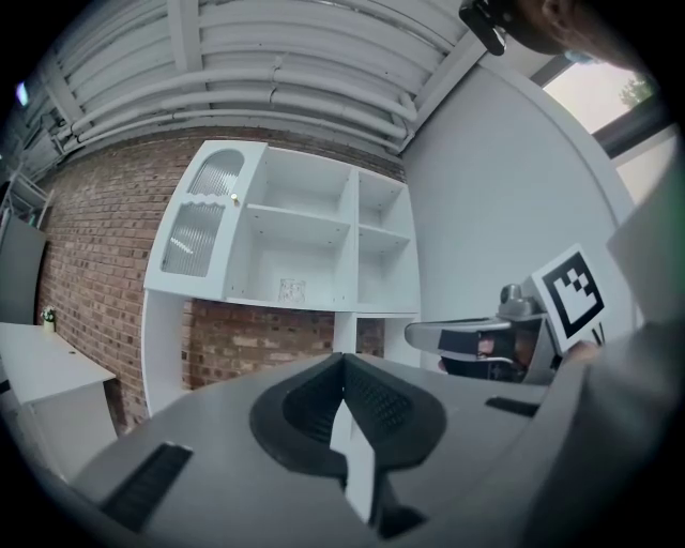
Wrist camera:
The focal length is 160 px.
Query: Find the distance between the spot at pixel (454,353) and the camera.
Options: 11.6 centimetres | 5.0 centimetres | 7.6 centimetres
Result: 11.6 centimetres
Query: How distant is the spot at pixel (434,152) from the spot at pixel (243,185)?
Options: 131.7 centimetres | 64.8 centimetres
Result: 131.7 centimetres
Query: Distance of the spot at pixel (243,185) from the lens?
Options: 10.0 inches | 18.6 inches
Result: 18.6 inches
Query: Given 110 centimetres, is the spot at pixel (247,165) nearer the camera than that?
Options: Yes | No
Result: Yes
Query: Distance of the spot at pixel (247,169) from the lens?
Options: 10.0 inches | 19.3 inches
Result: 19.3 inches
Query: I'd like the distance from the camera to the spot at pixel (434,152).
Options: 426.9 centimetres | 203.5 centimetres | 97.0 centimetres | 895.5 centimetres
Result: 97.0 centimetres
